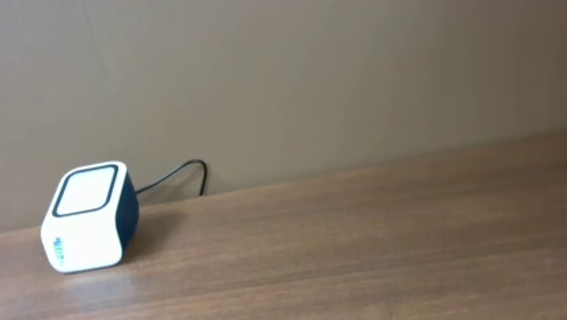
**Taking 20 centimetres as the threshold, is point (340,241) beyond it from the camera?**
Yep.

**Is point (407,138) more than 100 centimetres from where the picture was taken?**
Nope.

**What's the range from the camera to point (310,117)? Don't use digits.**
Sixty-one centimetres.

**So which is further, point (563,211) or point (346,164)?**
Point (346,164).

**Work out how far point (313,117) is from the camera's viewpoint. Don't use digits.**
Sixty-one centimetres.

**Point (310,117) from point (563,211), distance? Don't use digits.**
Thirty-two centimetres.

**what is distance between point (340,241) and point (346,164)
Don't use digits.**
Nineteen centimetres.

